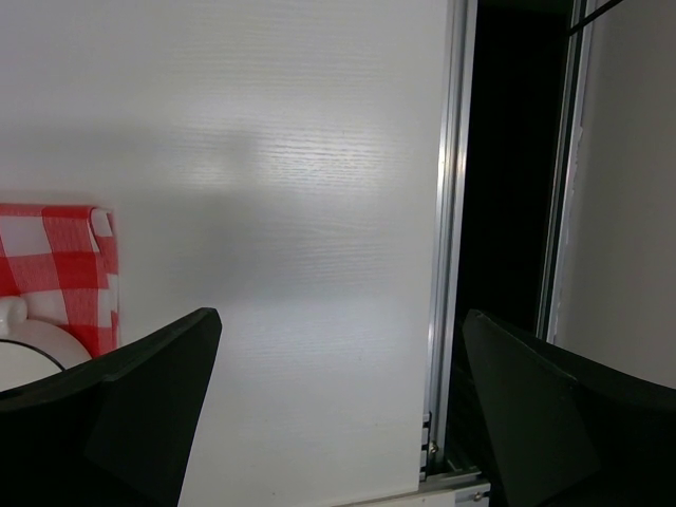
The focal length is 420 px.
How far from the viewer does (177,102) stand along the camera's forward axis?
0.313m

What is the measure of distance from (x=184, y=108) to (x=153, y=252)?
116 mm

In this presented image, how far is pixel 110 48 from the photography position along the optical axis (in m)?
0.295

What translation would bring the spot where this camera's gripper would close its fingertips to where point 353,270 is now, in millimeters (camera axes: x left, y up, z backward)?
(-10, 10, -230)

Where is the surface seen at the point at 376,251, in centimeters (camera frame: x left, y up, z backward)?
(-2.8, 0.6, -38.0)

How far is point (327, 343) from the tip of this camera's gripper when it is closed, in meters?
0.248

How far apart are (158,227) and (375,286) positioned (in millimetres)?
193

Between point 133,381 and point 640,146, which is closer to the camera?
point 133,381

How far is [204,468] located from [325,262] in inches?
8.94

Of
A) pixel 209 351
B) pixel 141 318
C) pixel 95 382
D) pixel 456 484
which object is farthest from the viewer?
pixel 456 484

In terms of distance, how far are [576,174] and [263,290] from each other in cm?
37.1

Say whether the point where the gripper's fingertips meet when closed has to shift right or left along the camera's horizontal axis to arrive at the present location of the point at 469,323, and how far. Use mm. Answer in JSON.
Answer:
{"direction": "right", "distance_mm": 45}

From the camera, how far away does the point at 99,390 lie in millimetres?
81

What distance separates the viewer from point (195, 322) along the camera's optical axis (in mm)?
130

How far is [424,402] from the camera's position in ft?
1.431

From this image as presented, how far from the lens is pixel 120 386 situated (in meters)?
0.088

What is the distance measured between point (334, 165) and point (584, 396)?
0.303m

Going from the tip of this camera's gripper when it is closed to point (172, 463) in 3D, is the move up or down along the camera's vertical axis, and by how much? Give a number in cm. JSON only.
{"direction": "down", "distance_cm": 3.4}

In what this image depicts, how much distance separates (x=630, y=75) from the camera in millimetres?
405

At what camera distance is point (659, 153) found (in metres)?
0.385

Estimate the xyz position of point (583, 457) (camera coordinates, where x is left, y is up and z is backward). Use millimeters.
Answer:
(-42, -35, -73)

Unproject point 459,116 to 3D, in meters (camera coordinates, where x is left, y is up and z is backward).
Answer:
(-0.103, 0.128, -0.374)

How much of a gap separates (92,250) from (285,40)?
0.725ft

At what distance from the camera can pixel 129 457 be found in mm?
91

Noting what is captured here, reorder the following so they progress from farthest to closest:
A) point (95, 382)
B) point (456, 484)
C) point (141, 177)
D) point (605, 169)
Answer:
point (456, 484)
point (605, 169)
point (141, 177)
point (95, 382)

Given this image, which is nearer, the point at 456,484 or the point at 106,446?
the point at 106,446

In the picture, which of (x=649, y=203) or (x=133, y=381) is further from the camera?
(x=649, y=203)
